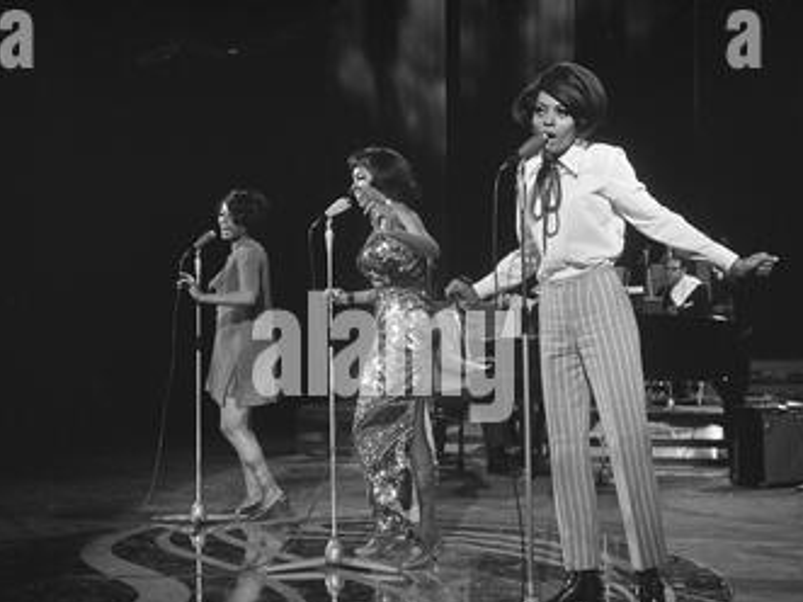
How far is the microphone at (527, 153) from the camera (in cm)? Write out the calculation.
Opposite edges: (506, 167), (542, 135)
True span across the line of sight ~ 14.5 cm
Span in the image = sqrt((542 - 506)**2 + (167 - 135)**2) = 48 px
Focal length ~ 1000 px
Depth = focal length * true span / span in the image = 1000 * 14.5 / 48 = 302.1 cm
